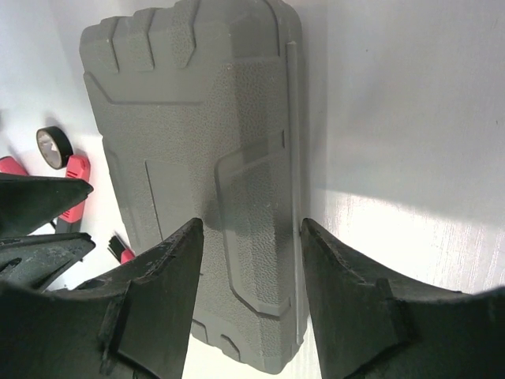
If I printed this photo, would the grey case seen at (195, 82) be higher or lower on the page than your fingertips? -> higher
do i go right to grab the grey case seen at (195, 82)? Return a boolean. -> false
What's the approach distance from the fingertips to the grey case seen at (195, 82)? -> 3.1 cm
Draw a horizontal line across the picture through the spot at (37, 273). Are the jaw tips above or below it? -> above
